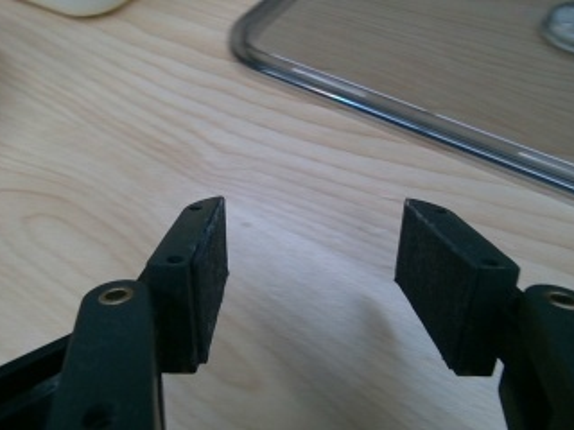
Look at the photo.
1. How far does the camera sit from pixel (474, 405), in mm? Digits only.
104
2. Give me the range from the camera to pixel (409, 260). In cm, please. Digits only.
9.5
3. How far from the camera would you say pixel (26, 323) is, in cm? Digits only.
11.9
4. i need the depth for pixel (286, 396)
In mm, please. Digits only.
106
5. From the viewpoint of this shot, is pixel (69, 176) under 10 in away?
yes
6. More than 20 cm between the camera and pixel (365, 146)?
no
